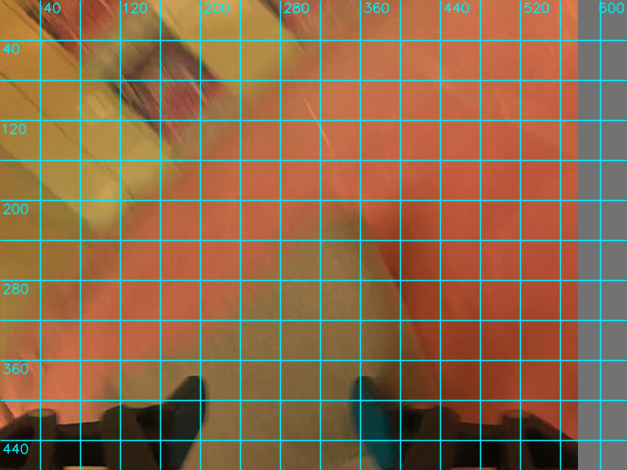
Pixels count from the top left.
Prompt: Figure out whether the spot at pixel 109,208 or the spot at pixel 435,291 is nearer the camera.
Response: the spot at pixel 435,291

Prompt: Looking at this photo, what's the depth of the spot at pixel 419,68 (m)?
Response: 0.50 m

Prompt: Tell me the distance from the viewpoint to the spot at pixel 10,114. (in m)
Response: 1.84 m

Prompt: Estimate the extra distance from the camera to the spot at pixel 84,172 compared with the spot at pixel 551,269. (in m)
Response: 1.85 m

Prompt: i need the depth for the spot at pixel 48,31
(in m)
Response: 1.68 m

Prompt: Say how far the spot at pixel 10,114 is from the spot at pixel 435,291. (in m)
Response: 2.27 m

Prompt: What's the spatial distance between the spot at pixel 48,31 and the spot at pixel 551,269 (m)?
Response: 2.17 m

